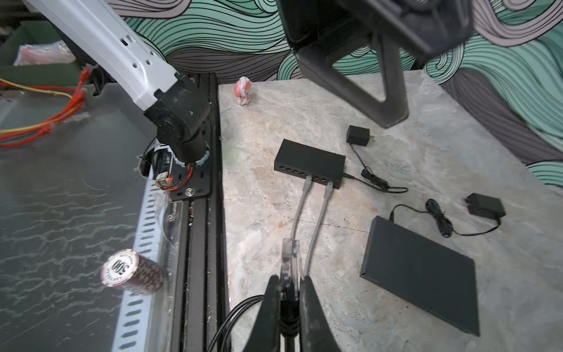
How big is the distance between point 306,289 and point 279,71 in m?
0.673

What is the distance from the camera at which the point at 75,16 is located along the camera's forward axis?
0.757 ft

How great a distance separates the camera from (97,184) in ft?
1.223

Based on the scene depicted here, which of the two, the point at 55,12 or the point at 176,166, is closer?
the point at 55,12

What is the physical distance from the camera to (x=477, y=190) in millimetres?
431

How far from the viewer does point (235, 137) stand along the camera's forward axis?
470 millimetres

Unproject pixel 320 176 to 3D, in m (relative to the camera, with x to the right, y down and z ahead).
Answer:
(0.060, 0.007, 0.394)

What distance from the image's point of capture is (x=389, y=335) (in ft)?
0.912

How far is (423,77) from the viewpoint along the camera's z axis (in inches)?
27.04

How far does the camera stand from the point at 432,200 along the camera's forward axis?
0.390 meters

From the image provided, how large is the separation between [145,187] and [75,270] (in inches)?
5.63

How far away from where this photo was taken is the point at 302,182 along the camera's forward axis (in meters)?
0.413

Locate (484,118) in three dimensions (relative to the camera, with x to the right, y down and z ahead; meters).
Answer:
(0.564, -0.147, 0.574)

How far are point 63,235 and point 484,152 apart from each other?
34.81 inches

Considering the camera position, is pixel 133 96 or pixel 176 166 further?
pixel 176 166

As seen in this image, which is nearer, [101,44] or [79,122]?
[101,44]

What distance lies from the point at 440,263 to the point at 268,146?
0.375m

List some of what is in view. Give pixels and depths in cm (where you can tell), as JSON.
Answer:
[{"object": "chip", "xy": [130, 271], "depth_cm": 23.6}, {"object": "clear plug", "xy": [288, 253]}]
